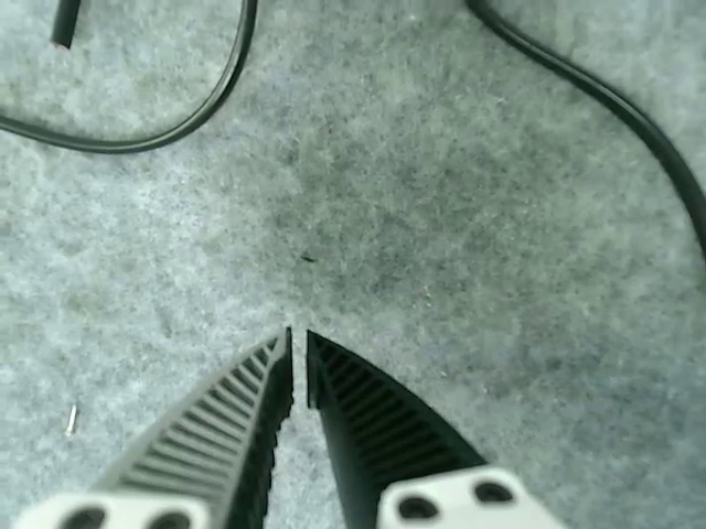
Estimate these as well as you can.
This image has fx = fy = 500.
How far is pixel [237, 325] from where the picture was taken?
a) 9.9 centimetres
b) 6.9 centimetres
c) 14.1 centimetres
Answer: c
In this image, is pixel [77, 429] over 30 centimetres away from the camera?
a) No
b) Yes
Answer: a
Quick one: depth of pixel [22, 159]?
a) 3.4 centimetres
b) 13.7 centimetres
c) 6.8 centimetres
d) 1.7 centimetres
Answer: b
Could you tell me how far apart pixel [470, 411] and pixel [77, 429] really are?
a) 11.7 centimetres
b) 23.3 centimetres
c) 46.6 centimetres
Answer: a
